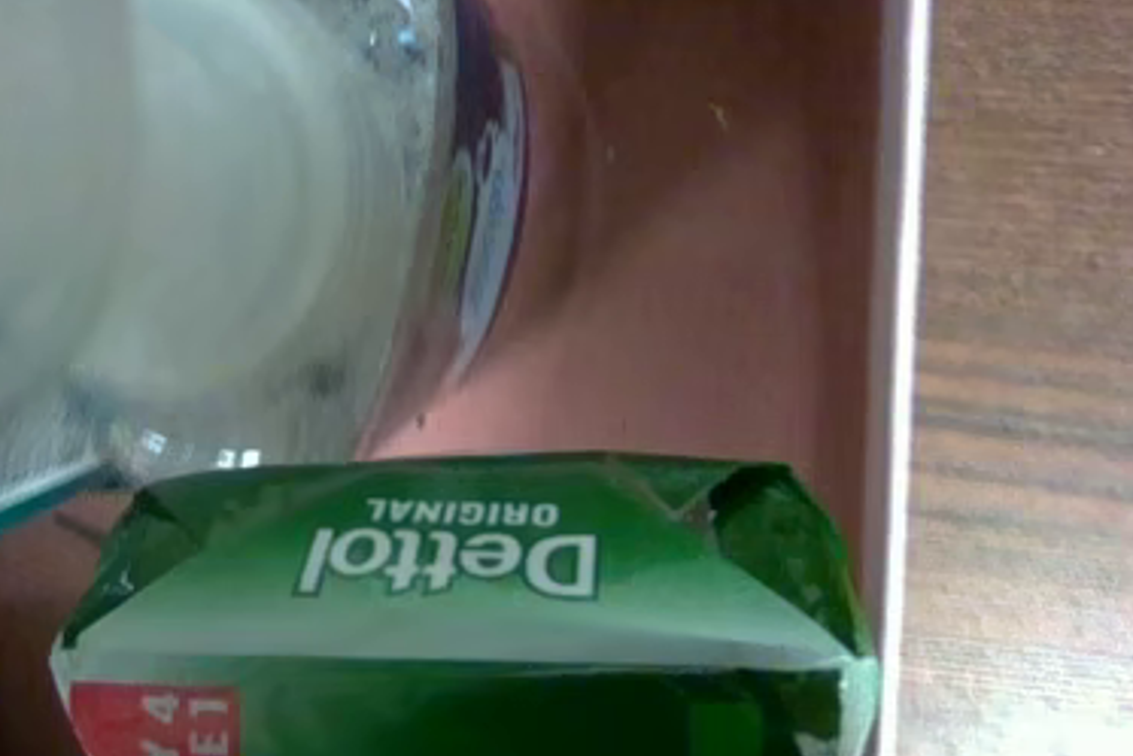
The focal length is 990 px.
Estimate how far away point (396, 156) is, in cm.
10.6
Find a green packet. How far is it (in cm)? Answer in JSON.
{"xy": [472, 687], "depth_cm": 6.0}
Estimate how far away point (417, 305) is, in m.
0.12
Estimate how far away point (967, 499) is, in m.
0.20
